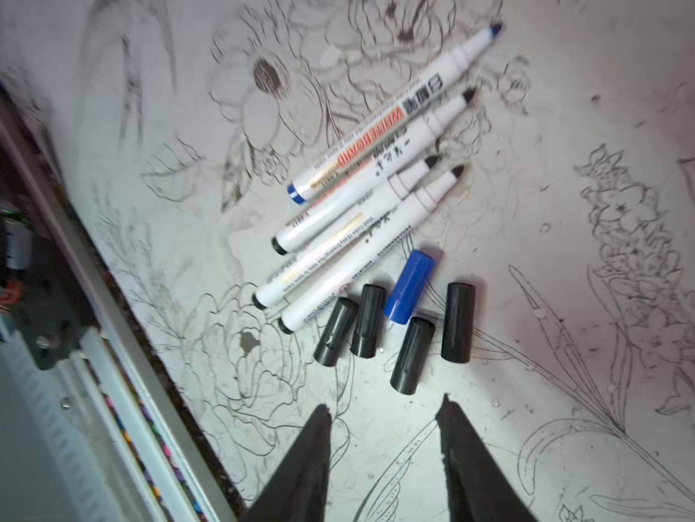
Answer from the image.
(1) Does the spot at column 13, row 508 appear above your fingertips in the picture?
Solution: No.
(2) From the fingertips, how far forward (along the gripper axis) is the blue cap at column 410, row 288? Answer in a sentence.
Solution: Moving straight along its axis, the tool tip reaches the level of the blue cap at column 410, row 288 after 6.0 cm.
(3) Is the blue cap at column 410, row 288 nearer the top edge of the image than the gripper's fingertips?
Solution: Yes.
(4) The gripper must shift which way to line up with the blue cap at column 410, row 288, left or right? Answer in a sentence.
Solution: To bring the tool in line with the blue cap at column 410, row 288, nudge it right.
